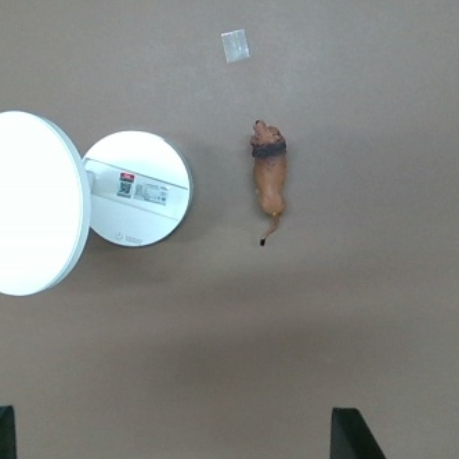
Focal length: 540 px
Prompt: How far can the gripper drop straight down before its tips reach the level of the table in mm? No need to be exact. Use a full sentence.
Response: To bring its tips level with the table, the hand must descend 414 mm.

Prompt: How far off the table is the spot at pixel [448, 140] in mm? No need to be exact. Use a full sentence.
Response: Relative to the table, the height of the spot at pixel [448, 140] is 0 mm.

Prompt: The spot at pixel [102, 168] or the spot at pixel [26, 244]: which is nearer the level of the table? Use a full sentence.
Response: The one that's lower is the spot at pixel [102, 168].

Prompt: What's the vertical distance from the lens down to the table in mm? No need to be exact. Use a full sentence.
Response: The camera is 569 mm above the table.

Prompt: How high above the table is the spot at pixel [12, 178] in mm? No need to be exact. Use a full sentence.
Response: Measured up from the table, the spot at pixel [12, 178] is at 240 mm.

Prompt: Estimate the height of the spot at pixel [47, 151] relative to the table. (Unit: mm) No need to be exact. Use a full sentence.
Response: Relative to the table, the height of the spot at pixel [47, 151] is 249 mm.

